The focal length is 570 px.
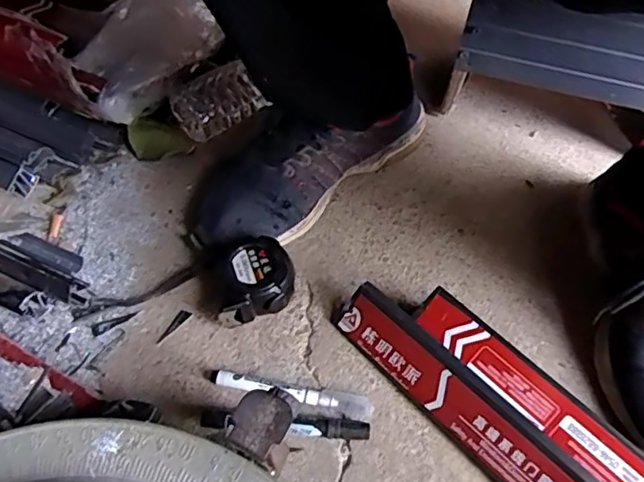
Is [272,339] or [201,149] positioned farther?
[201,149]

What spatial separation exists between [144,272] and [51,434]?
0.204 metres

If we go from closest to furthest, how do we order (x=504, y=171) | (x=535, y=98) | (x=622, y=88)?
(x=622, y=88) < (x=504, y=171) < (x=535, y=98)

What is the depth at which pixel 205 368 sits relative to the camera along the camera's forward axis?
1.549 ft

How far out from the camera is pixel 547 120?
0.670 metres

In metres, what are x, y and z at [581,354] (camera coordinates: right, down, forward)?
(0.223, 0.098, 0.485)

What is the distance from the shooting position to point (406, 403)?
45.7 cm

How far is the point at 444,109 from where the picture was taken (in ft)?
2.112

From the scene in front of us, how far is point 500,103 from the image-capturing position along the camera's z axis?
0.682 meters

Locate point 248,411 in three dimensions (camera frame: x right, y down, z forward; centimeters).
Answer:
(-4.4, 10.2, 33.7)

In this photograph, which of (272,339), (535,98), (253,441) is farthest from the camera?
(535,98)

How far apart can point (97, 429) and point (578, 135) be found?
1.914ft

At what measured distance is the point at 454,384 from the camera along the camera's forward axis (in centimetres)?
44.0

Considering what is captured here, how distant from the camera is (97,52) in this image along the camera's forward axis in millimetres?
583

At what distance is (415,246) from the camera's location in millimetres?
554

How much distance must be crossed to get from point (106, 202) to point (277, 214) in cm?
18.4

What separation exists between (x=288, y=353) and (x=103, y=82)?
33.7 cm

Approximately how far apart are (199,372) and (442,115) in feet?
1.313

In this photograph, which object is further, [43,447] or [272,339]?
[272,339]

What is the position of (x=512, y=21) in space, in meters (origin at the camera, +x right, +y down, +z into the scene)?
(0.180, -0.208, 0.534)

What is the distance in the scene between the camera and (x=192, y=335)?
0.489 metres

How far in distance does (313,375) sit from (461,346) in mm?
125

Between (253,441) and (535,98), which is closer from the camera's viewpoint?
(253,441)
